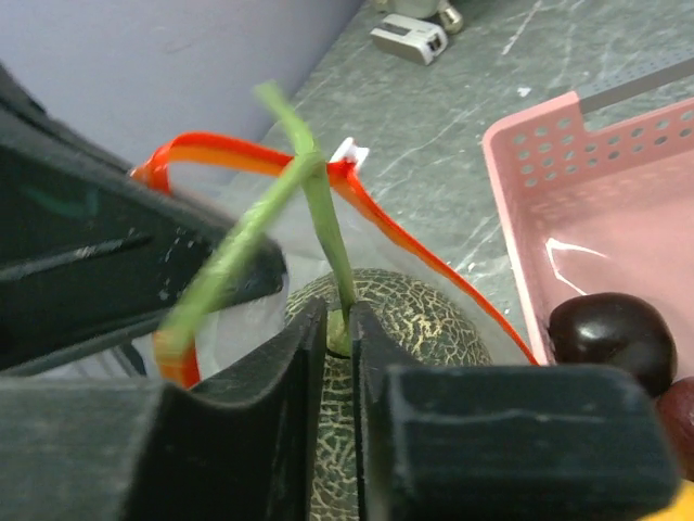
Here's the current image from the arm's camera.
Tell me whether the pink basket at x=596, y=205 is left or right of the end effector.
Relative to the gripper, the pink basket is on the right.
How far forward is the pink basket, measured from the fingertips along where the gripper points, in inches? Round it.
The fingertips would draw level with the pink basket after a forward move of 6 inches.
